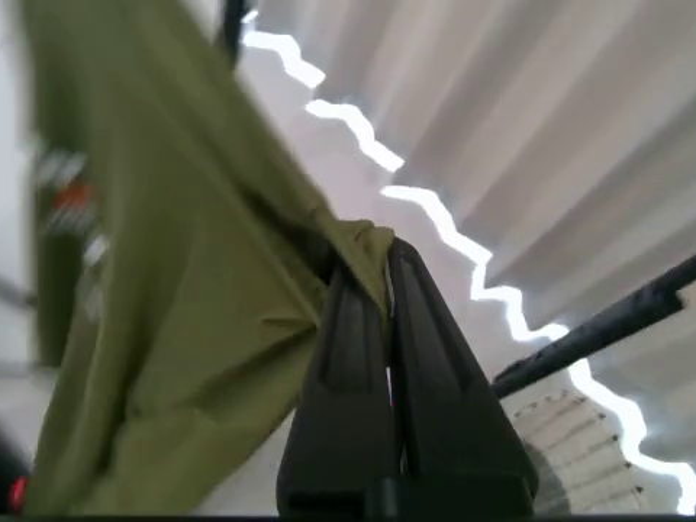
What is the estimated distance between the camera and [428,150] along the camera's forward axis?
142.0 cm

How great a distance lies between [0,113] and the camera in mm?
1178

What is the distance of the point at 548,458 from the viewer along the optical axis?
2.687 ft

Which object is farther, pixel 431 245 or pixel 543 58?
pixel 431 245

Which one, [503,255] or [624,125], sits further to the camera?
[503,255]

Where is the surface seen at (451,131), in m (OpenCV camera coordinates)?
(0.297, -0.373, 1.361)

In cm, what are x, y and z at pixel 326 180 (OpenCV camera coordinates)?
(-6.5, -24.4, 143.2)

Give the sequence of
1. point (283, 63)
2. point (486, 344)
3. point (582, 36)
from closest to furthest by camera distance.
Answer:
point (582, 36) → point (486, 344) → point (283, 63)

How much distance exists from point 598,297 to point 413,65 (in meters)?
0.819

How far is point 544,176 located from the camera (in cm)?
123.9

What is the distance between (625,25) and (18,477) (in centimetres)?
133.1

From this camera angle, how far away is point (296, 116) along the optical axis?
154.6cm

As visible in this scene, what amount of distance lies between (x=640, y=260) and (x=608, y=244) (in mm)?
78

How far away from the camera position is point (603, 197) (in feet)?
3.652

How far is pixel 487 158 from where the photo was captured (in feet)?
4.363

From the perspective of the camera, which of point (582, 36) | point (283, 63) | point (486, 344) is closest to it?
point (582, 36)

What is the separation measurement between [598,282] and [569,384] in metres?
0.326

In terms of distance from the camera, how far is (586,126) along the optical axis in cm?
111.4

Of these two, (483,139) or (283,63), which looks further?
(283,63)

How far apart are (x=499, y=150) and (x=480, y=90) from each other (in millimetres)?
166

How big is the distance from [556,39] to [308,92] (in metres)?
0.825

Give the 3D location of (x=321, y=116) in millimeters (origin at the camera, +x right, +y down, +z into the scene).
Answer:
(-92, -487, 1589)

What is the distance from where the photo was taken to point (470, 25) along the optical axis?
1205mm
